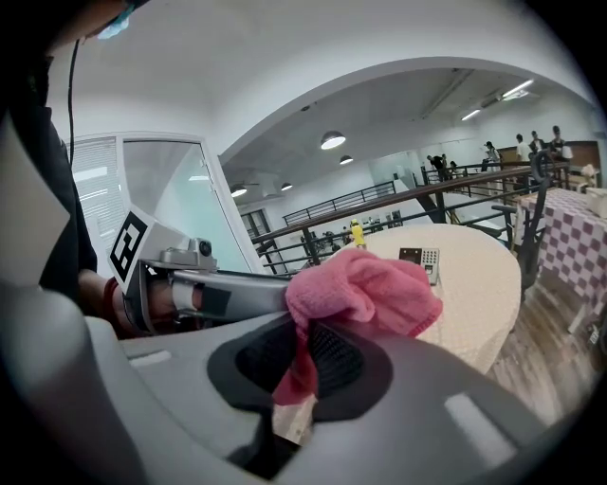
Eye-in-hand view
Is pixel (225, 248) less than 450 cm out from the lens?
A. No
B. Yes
B
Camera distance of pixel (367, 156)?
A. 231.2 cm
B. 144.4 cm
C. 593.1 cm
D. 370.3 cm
C
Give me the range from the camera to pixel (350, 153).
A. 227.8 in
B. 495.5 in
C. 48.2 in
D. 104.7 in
A
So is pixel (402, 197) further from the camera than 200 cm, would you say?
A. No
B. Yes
A
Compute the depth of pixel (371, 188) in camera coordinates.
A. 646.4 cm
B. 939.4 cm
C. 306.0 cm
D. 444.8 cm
A
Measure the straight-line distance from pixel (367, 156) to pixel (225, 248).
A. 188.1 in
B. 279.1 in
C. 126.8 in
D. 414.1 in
B
